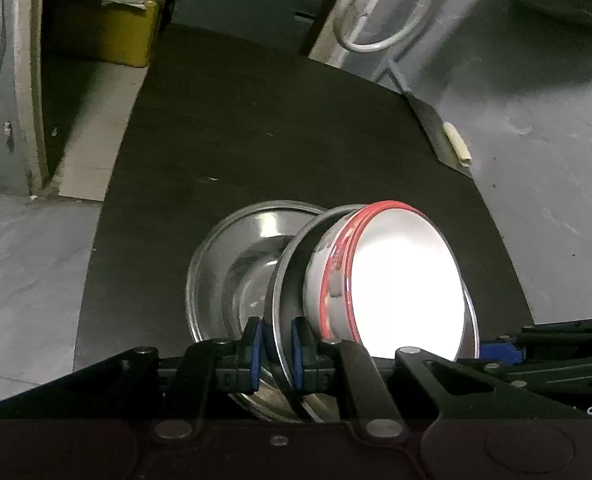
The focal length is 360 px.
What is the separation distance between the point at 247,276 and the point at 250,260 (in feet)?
0.036

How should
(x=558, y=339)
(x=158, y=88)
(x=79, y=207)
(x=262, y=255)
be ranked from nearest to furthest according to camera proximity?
(x=558, y=339), (x=262, y=255), (x=158, y=88), (x=79, y=207)

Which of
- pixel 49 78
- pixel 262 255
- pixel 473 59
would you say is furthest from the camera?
pixel 49 78

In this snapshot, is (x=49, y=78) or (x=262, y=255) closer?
(x=262, y=255)

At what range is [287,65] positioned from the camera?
18.51 inches

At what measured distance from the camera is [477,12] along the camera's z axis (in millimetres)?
497

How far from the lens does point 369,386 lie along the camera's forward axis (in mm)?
81

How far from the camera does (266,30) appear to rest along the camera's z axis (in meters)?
1.041

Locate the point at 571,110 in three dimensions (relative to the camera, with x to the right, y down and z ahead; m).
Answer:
(0.373, -0.172, 0.350)

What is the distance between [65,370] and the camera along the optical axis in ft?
2.444

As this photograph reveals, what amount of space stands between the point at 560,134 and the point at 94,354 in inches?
21.90

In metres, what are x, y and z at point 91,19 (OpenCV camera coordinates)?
(-0.932, -1.022, 1.217)

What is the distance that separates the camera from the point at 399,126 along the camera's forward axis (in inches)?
19.66

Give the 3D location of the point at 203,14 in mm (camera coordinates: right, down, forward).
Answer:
(-290, -729, 957)

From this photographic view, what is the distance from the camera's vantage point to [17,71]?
0.609 m

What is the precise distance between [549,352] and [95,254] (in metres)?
0.297

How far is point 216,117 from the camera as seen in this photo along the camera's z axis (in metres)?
0.342

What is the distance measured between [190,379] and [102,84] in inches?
67.38

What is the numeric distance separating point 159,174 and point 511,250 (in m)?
0.453

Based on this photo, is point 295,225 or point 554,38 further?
point 554,38

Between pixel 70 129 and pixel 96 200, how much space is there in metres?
0.388

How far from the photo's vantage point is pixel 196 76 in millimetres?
371

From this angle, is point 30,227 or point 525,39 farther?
point 30,227
